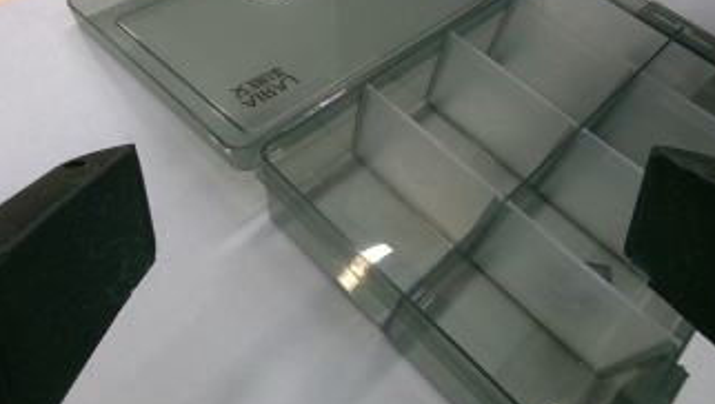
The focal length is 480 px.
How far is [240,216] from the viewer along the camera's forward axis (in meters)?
0.186

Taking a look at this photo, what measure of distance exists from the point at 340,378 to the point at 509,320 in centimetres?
6.5

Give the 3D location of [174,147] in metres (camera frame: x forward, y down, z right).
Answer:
(0.199, -0.022, -0.076)

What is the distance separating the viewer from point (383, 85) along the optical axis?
0.184 m

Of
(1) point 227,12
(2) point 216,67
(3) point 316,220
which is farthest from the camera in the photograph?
(1) point 227,12

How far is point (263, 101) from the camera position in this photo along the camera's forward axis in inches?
8.26

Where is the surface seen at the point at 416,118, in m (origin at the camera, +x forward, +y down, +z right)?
(0.223, -0.039, 0.027)

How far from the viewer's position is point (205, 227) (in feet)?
0.596

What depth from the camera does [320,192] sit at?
0.642ft

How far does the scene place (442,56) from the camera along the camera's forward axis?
203 millimetres

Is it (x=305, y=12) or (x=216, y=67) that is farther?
(x=305, y=12)

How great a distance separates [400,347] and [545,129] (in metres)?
0.099

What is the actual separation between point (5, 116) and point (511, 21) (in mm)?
224

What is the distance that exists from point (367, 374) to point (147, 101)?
0.483 feet

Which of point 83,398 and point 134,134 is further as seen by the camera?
point 134,134

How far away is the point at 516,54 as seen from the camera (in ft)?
0.766

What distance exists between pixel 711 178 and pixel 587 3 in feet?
0.646

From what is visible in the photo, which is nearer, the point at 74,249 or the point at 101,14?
the point at 74,249

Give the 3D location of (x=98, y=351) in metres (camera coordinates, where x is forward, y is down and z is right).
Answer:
(0.154, 0.048, -0.083)

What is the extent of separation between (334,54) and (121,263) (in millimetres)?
181

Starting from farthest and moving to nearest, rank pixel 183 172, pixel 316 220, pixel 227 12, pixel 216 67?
pixel 227 12 → pixel 216 67 → pixel 183 172 → pixel 316 220

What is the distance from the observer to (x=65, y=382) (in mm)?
67

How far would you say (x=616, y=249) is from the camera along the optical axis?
0.638ft
